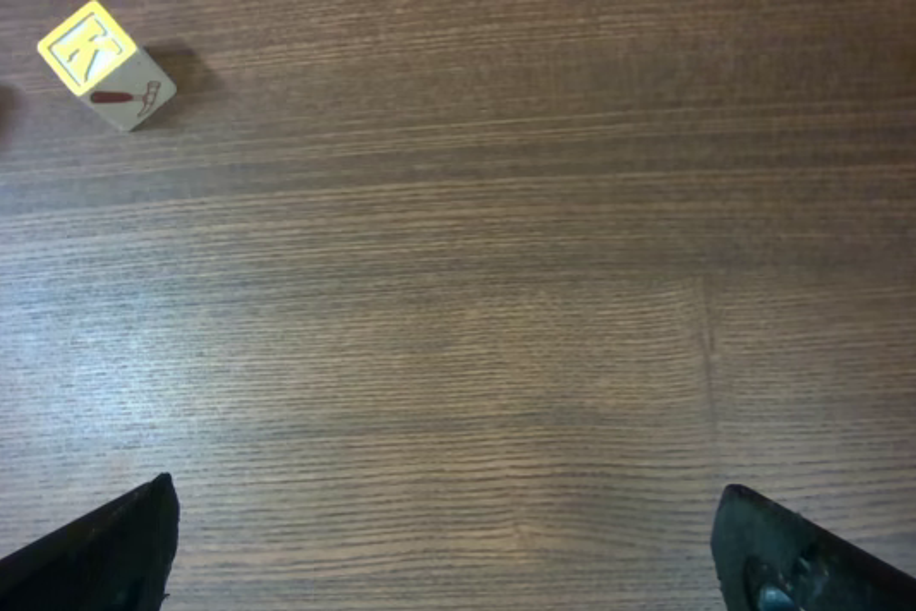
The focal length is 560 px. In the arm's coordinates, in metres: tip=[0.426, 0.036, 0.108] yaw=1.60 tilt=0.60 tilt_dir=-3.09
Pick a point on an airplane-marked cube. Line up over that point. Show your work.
Airplane-marked cube: at (105, 69)
Spot straight below the gripper: (450, 452)
Gap right in the picture ≈ -0.132 m
Gap up in the picture ≈ 0.141 m
Picture right, in the arm's axes = (cos(yaw), sin(yaw)) = (cos(1.60), sin(1.60)) = (-0.029, 1.000)
Picture up, in the arm's axes = (-sin(yaw), cos(yaw)) = (-1.000, -0.029)
Move = gap right × picture right + gap up × picture up = -0.132 × (-0.029, 1.000) + 0.141 × (-1.000, -0.029) = (-0.137, -0.136) m
New position = tip + move = (0.426, 0.036) + (-0.137, -0.136) = (0.289, -0.100) m
Distance to move = √((-0.137)² + (-0.136)²) = 0.193 m
Lined up already (within 0.02 m)? 0.193 ≥ 0.02, so no
